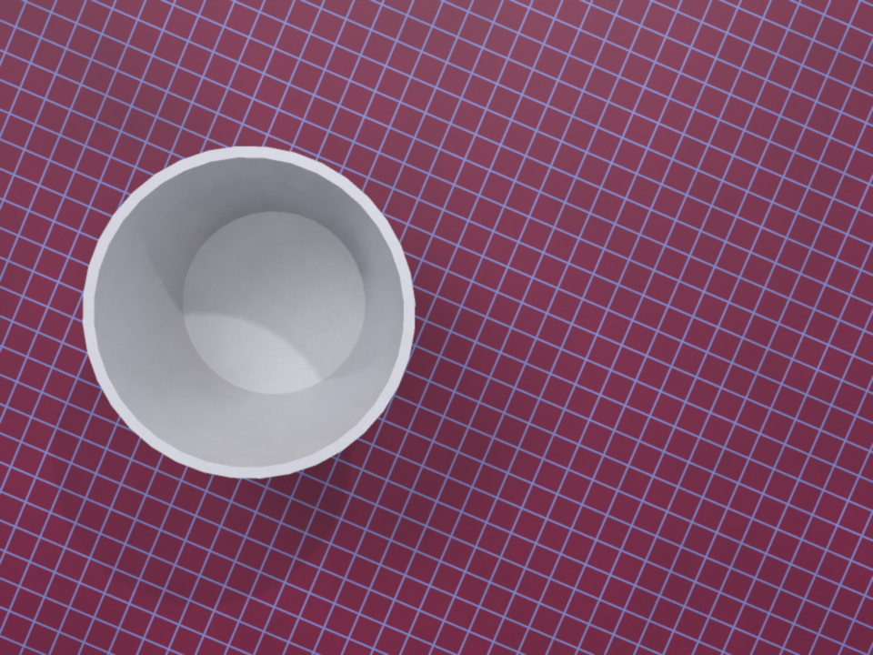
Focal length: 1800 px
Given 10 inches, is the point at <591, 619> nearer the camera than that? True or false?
false
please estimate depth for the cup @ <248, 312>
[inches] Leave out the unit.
22.0
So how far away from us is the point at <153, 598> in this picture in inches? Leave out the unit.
22.4
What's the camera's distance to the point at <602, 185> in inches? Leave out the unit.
22.1
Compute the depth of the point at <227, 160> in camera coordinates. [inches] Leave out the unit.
19.1
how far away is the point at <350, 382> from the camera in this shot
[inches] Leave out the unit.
20.9
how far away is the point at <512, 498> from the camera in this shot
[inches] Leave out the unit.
22.3
